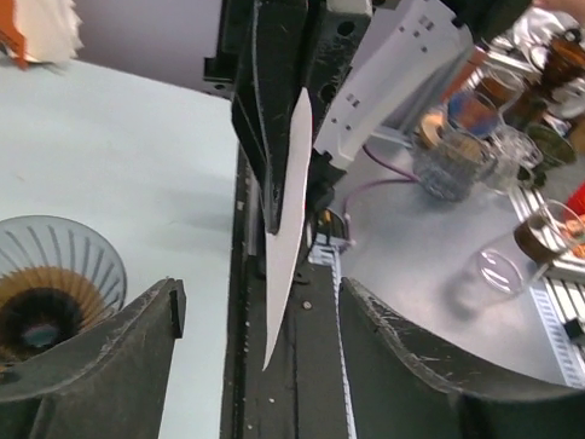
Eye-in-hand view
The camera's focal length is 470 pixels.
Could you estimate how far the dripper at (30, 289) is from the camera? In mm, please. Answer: 332 millimetres
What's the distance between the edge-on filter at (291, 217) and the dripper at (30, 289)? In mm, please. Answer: 217 millimetres
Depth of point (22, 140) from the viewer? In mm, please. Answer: 596 millimetres
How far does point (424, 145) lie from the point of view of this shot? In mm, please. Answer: 907 millimetres
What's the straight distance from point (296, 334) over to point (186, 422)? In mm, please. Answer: 164 millimetres
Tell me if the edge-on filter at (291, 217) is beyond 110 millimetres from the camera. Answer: Yep
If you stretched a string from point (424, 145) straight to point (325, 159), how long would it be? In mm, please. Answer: 430 millimetres
